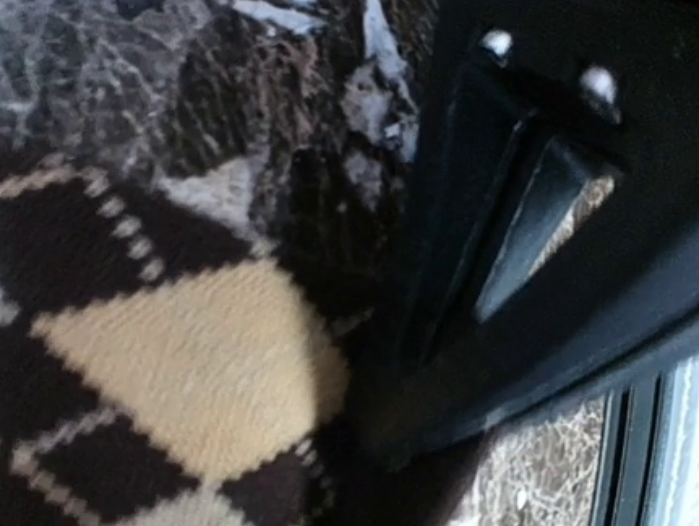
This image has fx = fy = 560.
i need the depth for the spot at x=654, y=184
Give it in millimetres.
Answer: 48
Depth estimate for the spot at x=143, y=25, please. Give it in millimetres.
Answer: 75
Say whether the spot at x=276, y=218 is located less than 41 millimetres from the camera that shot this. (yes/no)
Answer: No
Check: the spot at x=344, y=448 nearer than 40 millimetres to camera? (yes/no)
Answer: No
